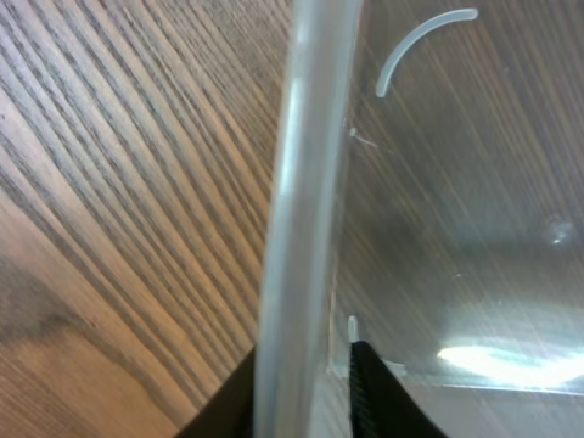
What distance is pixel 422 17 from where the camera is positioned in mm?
124

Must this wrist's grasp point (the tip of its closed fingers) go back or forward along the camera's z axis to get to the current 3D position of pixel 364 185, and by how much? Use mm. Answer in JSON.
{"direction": "forward", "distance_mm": 51}

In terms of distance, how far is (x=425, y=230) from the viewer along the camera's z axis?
0.150 meters

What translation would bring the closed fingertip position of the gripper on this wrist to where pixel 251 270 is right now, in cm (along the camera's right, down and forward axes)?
(-2.2, -1.3, 6.7)

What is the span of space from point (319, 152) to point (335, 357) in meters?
0.092

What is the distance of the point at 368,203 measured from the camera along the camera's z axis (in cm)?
14.8

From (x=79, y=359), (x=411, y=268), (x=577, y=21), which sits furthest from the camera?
(x=79, y=359)

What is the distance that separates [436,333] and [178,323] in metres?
0.112

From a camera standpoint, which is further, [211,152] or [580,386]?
[580,386]

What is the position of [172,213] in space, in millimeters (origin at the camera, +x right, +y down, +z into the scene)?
(-46, -2, 156)

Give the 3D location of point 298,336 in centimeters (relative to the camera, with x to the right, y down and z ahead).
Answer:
(0.3, 5.1, 17.2)

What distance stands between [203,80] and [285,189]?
0.047 meters

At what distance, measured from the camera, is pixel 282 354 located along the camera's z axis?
175 millimetres

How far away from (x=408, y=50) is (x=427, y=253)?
76 millimetres

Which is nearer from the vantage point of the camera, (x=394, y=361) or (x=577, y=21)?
(x=577, y=21)

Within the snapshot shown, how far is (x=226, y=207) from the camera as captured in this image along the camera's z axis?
0.153m

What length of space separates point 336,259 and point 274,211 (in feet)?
0.104

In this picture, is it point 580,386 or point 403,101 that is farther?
point 580,386

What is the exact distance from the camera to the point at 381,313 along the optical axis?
0.165m

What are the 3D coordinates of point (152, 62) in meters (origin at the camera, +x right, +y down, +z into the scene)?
(-0.047, -0.053, 0.136)

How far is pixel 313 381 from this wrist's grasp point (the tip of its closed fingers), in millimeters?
96

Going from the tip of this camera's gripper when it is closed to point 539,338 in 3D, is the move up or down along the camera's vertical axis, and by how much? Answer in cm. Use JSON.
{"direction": "down", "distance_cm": 1.8}

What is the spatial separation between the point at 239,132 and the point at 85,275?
90mm

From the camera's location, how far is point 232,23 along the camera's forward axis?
0.129m

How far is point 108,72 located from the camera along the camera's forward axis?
0.453 ft

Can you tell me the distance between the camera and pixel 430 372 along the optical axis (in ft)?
0.572

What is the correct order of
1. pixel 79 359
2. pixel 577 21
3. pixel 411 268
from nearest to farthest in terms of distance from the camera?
pixel 577 21, pixel 411 268, pixel 79 359
